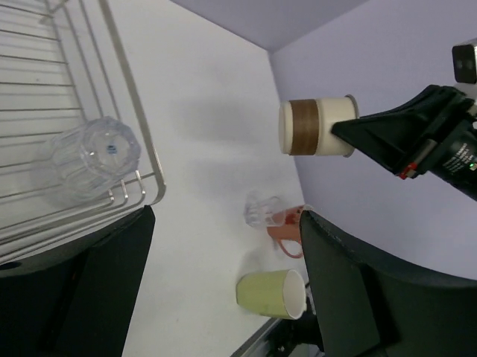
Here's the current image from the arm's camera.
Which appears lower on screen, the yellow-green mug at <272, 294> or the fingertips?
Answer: the yellow-green mug at <272, 294>
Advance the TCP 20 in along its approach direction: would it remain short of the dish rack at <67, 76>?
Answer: no
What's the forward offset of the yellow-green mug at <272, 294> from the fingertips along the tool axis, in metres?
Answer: 0.086 m
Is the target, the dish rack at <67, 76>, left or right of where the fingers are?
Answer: left
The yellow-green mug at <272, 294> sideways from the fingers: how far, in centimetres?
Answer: 6.5 cm right
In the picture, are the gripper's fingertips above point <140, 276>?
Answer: yes
